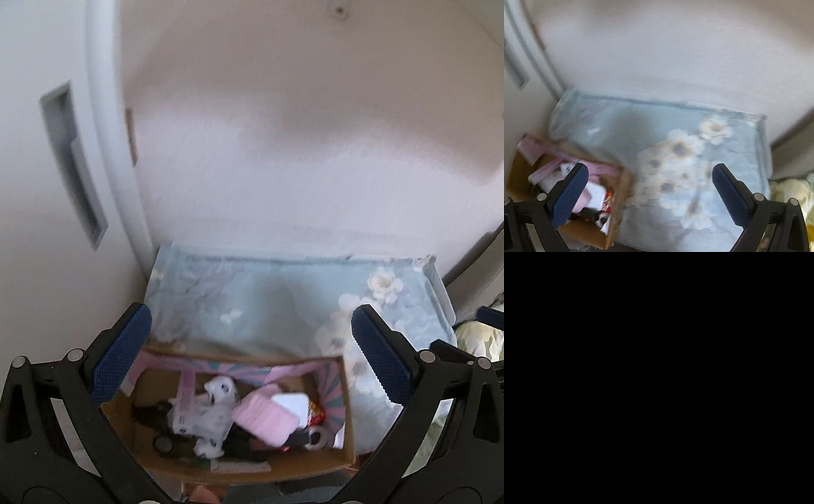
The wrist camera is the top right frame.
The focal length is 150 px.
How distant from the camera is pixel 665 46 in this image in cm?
29.5

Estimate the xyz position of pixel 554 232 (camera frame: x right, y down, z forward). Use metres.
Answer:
(-0.043, 0.047, 0.039)

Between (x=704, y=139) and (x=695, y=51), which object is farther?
(x=704, y=139)

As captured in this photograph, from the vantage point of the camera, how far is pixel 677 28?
0.255 m

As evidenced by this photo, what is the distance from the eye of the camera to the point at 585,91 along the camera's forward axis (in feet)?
1.495

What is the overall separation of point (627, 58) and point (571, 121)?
28.5 centimetres

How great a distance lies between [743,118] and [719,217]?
0.292 m

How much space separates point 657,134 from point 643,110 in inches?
3.35

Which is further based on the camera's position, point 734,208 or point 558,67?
point 558,67

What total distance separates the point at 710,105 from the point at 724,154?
0.480ft

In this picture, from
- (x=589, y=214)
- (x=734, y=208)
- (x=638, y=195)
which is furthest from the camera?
(x=638, y=195)

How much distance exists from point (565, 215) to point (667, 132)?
14.64 inches

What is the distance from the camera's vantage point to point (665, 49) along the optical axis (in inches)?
11.80

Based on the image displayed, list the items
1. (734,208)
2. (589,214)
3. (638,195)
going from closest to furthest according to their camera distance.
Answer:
(734,208) → (589,214) → (638,195)

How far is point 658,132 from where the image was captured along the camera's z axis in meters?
0.429

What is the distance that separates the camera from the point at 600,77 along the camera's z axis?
1.307 ft

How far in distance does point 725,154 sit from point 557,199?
1.335 ft

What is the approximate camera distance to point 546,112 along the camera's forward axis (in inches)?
15.75

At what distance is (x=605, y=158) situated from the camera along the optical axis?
1.273ft

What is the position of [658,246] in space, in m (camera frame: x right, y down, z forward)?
(0.005, 0.299, 0.278)

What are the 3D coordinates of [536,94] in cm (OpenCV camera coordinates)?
(-38.2, -9.7, 33.9)

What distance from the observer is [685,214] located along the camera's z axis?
0.320 m
